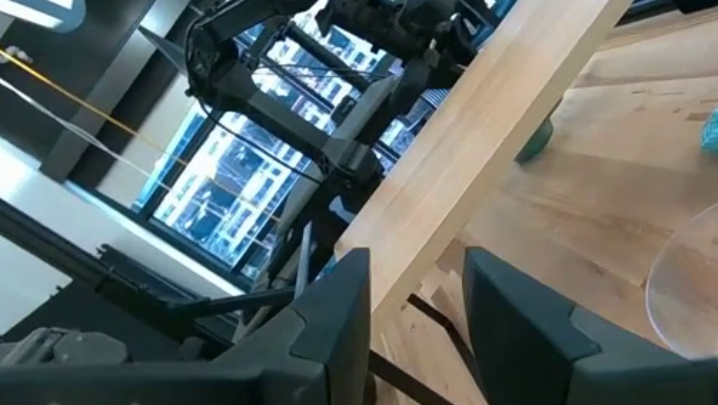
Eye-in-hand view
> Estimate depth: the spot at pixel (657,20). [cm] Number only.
48.6
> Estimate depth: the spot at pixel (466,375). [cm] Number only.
40.6
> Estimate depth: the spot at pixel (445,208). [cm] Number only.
26.4
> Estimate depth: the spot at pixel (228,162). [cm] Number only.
357.9
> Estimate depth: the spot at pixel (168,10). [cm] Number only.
333.1
